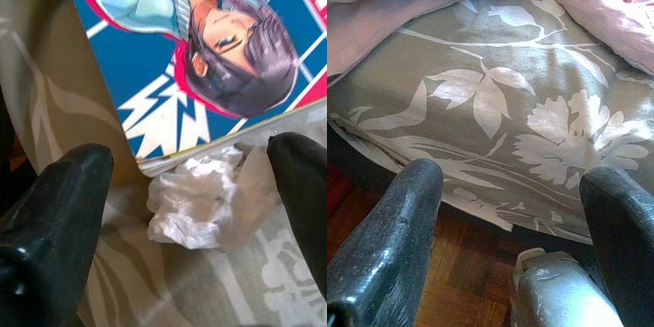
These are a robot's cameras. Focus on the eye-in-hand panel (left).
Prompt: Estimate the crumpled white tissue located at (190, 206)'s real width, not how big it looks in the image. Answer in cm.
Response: 4.6

